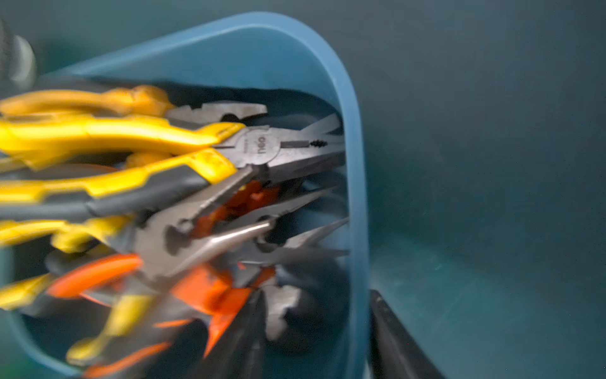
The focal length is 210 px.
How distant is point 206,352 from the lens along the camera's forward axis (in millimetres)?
64

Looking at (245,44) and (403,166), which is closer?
(245,44)

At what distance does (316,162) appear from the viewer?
10.5cm

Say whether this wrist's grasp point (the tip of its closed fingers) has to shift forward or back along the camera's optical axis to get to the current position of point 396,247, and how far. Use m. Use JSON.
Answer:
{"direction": "forward", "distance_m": 0.036}

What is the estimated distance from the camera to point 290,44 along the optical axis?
0.291 ft

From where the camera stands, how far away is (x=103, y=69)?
117mm

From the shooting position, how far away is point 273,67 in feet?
0.37

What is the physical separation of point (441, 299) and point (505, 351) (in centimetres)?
3.7

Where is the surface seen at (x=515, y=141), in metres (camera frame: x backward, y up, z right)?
(-0.114, 0.021, 0.111)

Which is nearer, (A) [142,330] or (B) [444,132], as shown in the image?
(A) [142,330]

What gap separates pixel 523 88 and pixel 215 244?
17.1 centimetres

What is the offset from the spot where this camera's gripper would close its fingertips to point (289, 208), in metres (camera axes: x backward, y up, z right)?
(-0.012, 0.040, -0.011)

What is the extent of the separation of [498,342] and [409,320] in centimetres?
4.4

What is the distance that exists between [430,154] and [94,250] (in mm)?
183

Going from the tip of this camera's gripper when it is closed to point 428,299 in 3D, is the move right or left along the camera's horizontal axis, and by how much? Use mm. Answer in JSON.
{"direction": "right", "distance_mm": 69}

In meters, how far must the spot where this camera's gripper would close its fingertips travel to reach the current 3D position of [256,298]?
0.02

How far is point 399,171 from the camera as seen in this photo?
0.13 m

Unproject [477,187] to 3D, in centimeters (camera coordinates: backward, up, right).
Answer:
(-11.9, -0.1, 9.4)

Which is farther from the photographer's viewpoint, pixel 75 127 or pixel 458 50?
pixel 458 50

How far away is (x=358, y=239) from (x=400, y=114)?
0.10 metres

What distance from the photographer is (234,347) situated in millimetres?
66

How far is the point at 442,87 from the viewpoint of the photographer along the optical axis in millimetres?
125

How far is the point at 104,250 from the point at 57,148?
0.162 feet

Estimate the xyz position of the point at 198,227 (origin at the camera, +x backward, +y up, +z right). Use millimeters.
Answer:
(-91, -17, -48)

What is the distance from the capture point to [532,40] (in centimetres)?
11.3
